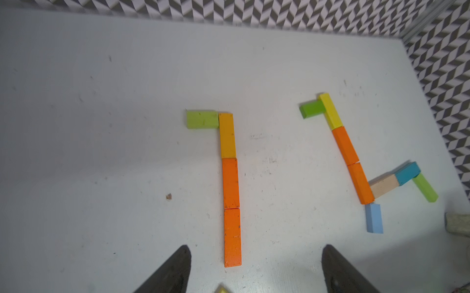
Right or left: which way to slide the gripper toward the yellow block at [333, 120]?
Right.
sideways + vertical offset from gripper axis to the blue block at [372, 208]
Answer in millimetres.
Right: 277 millimeters; down: 173 millimeters.
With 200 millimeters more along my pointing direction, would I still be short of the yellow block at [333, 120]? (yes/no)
Yes.
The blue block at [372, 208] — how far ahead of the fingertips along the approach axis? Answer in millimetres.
Roughly 213 millimeters.
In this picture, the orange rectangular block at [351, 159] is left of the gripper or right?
Right.
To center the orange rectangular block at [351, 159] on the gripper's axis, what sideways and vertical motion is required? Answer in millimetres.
Right: 240 millimeters; down: 90 millimeters.
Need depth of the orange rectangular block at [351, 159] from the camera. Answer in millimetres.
Roughly 380 millimeters.
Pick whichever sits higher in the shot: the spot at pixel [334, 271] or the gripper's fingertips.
The gripper's fingertips.
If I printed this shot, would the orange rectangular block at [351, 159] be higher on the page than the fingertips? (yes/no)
Yes.
